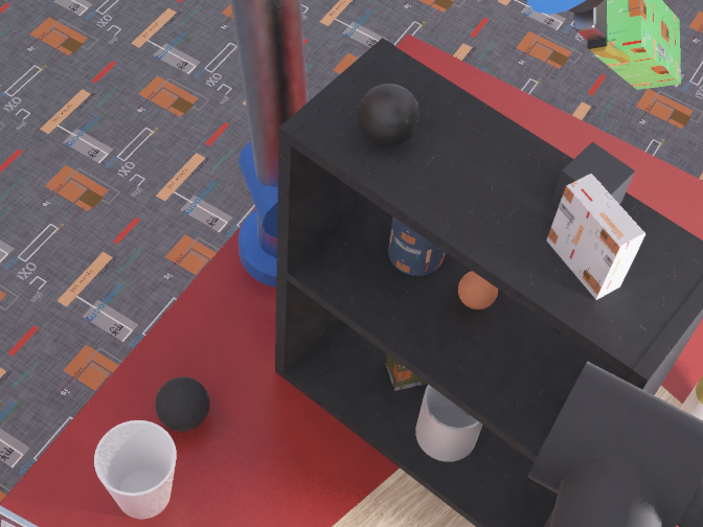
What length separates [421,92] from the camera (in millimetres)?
1101

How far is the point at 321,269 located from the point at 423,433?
0.851 ft

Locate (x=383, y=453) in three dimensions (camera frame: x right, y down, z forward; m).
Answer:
(0.039, 0.234, 1.411)

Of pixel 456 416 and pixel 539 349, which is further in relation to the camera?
pixel 456 416

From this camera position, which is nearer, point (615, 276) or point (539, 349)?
point (615, 276)

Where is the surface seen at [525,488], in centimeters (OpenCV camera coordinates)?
(21.1, 27.3, 138.6)

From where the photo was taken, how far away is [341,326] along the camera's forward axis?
58.86 inches

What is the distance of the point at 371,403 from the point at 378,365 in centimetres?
5.4

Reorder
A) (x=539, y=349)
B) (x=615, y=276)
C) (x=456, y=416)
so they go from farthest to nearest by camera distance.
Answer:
(x=456, y=416), (x=539, y=349), (x=615, y=276)

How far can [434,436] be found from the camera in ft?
4.450

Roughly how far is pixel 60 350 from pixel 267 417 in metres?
1.196

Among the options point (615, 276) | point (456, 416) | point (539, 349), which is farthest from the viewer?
point (456, 416)

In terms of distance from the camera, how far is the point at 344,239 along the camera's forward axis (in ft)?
4.218

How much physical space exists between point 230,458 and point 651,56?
71.4 cm

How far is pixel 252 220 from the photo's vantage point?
1555 millimetres

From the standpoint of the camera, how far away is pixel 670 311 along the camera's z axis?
98.1 centimetres

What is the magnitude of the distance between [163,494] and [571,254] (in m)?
0.580

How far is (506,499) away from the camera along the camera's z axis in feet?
4.519

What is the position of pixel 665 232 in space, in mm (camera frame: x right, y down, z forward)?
(282, -28, 1027)

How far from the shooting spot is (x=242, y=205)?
2.751m

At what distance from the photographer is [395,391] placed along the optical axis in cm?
144.8

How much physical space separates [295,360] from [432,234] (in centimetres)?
49.2
